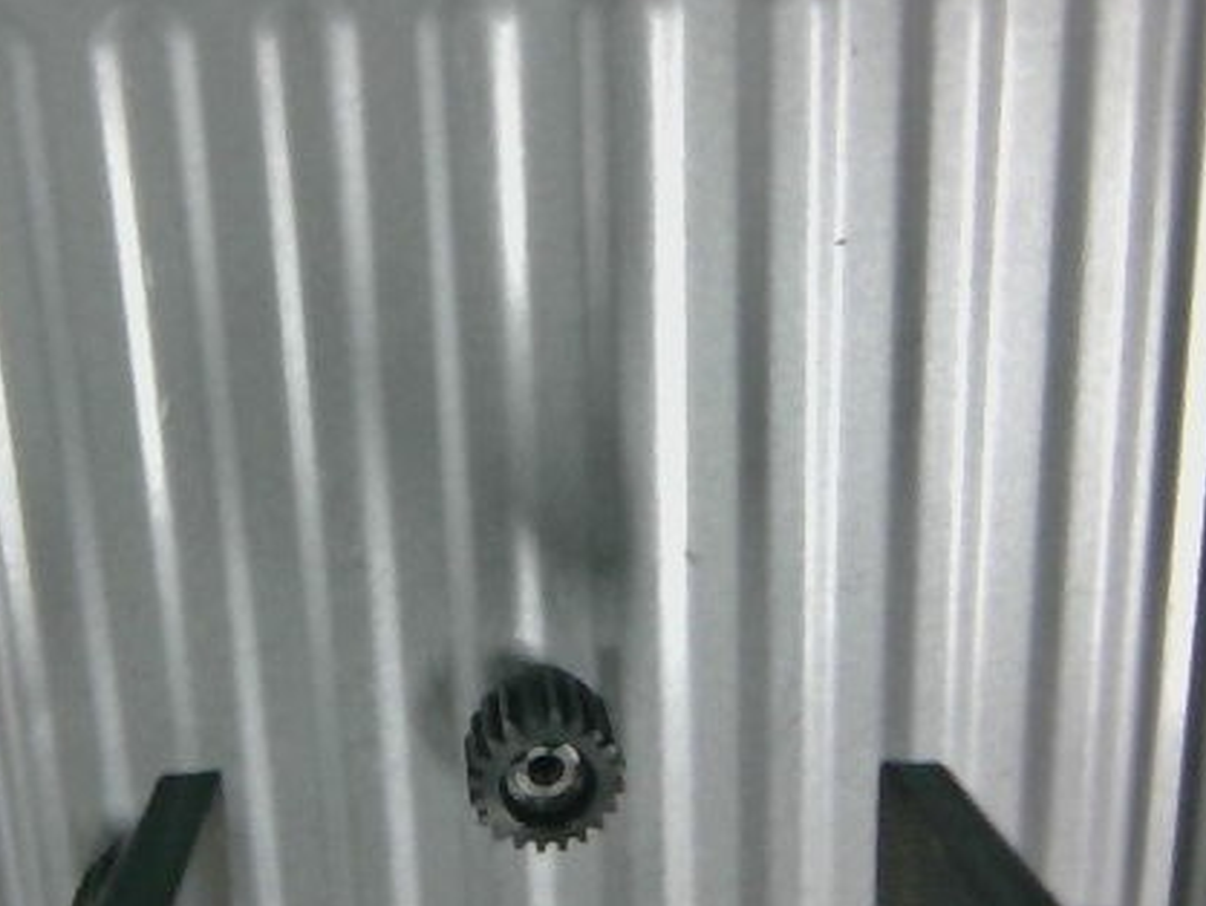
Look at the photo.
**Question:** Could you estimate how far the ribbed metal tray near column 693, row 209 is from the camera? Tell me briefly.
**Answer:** Around 0.171 meters.

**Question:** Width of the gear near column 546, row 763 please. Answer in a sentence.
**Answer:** I'd put it at 0.020 meters.

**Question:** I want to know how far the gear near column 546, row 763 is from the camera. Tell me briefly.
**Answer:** About 0.184 meters from the camera.

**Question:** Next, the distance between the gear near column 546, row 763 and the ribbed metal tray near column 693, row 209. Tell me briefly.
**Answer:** approx 0.078 meters

